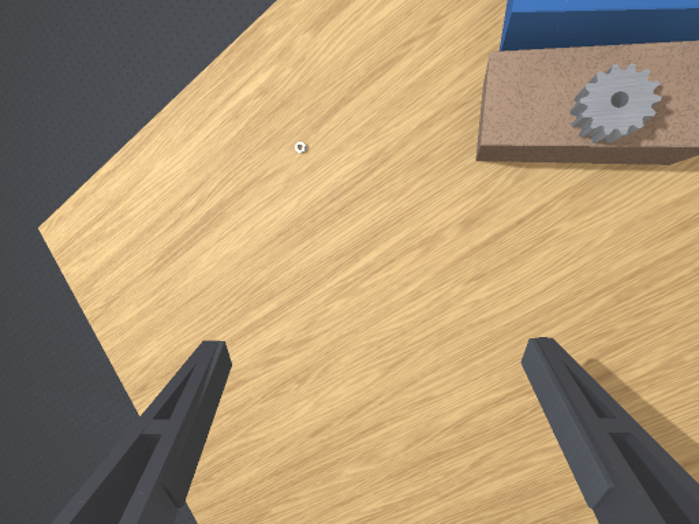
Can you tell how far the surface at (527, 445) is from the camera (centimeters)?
32.8 centimeters

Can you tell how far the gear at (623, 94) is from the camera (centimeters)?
22.8 centimeters

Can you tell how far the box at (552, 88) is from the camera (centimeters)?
25.5 centimeters

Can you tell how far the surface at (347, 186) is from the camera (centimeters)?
35.8 centimeters

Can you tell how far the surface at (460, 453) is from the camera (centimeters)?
34.5 centimeters

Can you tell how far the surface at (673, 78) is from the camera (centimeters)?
23.6 centimeters

